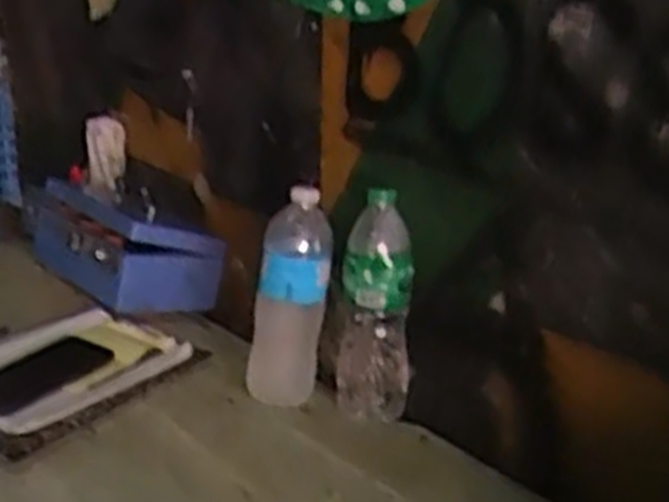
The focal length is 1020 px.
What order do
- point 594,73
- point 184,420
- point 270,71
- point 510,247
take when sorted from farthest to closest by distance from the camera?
point 270,71
point 184,420
point 510,247
point 594,73

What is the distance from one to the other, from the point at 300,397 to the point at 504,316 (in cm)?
26.7

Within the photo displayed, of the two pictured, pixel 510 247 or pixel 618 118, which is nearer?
pixel 618 118

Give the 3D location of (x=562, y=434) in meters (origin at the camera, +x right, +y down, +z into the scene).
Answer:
(0.236, 0.190, 1.050)

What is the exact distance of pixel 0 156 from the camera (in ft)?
8.770

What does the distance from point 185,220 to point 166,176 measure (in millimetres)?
73

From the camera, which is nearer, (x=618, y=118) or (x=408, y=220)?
(x=618, y=118)

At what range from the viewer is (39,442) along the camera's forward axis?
108.8 cm

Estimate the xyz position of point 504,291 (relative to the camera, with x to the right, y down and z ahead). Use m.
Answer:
(0.177, 0.042, 1.055)

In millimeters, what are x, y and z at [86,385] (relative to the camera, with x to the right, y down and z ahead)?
(-287, 156, 1184)

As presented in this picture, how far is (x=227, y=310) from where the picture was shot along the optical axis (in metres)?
1.461

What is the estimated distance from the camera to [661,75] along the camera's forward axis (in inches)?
32.40

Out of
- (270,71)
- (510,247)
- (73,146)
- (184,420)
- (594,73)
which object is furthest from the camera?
(73,146)

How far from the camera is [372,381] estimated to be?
46.70 inches

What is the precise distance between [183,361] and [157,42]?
393 millimetres

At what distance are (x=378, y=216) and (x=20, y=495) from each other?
467mm

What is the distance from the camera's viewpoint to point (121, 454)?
1084 mm

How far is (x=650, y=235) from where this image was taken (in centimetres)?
93.1

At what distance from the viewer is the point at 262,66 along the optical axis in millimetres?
1317

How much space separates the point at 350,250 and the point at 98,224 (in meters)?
0.442

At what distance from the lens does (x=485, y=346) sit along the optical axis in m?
1.106

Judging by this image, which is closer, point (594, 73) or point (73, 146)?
point (594, 73)

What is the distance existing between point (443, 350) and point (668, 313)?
318mm
